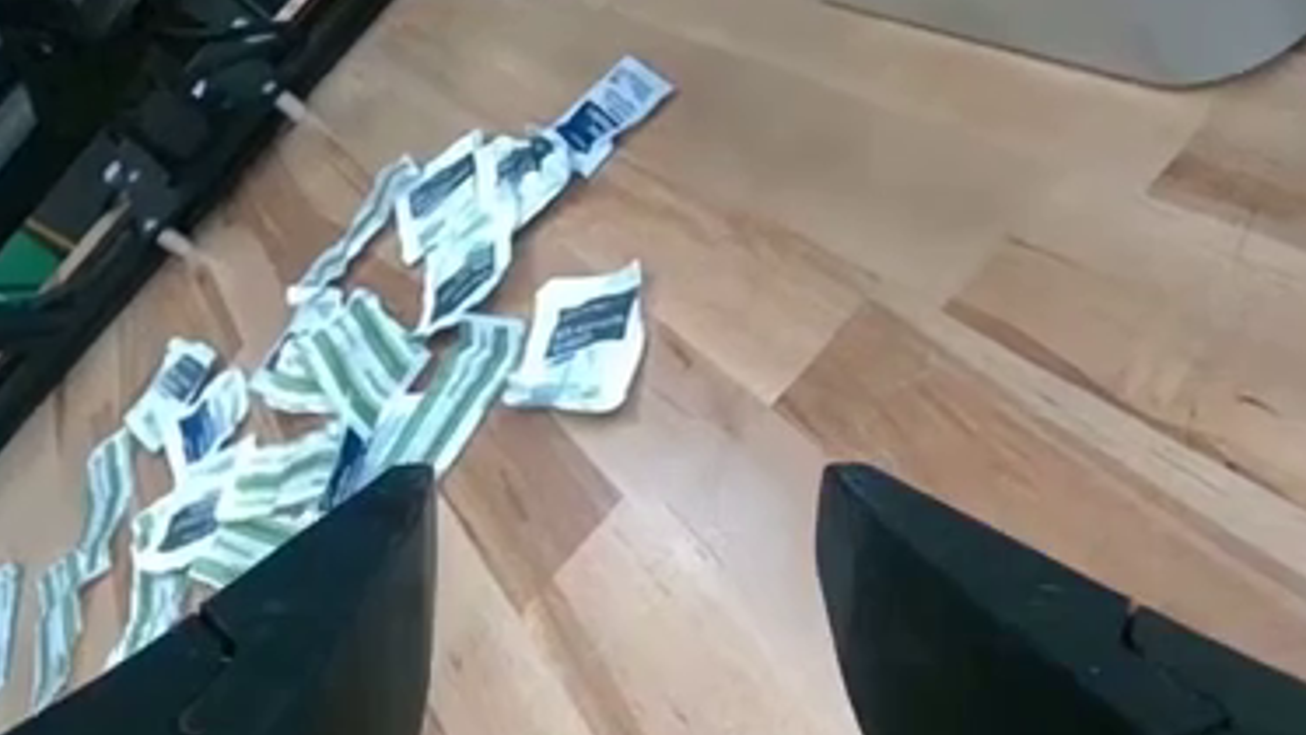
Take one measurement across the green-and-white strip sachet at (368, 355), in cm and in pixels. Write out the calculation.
Physical size ≈ 4.0 cm
Edges: (326, 395), (400, 326)
Apparent size = sqrt((400 - 326)^2 + (395 - 326)^2) = 101 px
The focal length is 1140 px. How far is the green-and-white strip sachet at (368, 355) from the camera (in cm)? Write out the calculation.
Distance from the camera = focal length * physical size / apparent size = 1140 * 4.0 / 101 = 45.1 cm
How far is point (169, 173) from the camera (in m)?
0.688
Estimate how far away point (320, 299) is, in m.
0.504
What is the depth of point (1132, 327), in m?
0.238
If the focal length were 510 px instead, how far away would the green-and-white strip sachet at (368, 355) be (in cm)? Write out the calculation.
Distance from the camera = focal length * physical size / apparent size = 510 * 4.0 / 101 = 20.2 cm
